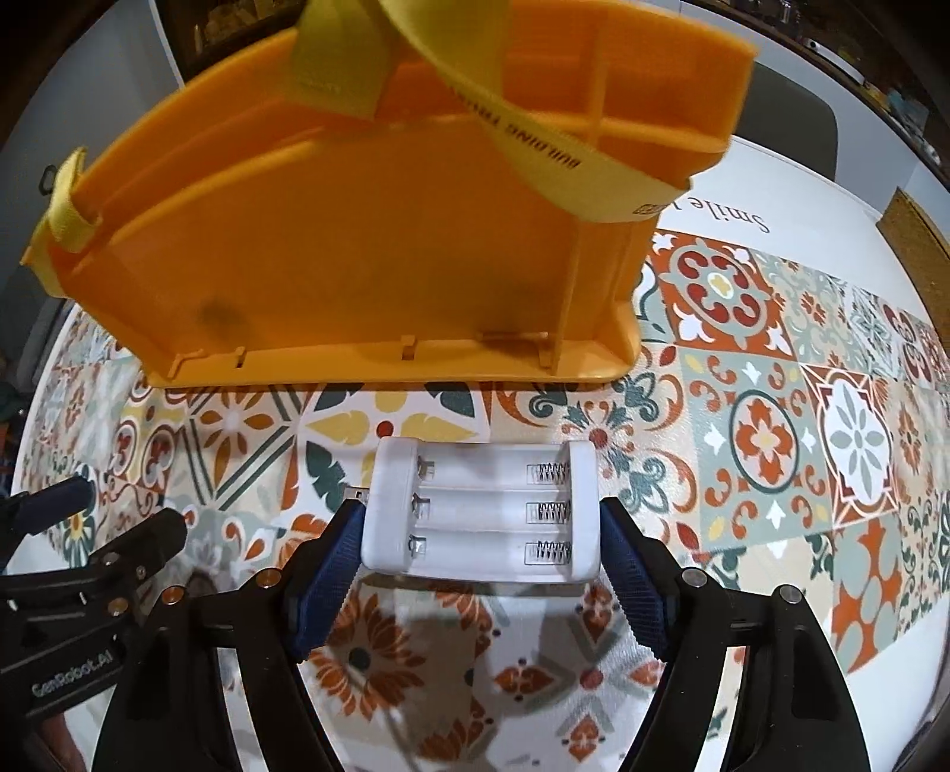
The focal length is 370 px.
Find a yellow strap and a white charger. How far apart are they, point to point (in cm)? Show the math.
Yellow strap: pixel (535, 155), depth ≈ 5.3 cm
White charger: pixel (481, 511), depth ≈ 11.4 cm
Difference in the image plane ≈ 7.8 cm
Depth difference = 11.4 - 5.3 = 6.1 cm
Total distance = √(difference in the image plane² + depth difference²) = √(7.8² + 6.1²) = 9.9 cm
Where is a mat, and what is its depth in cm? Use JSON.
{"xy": [772, 446], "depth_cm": 13.9}
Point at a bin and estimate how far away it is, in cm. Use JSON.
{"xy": [380, 250], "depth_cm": 10.2}
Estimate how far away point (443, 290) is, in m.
0.123
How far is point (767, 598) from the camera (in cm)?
6.1
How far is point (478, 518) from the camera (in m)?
0.114
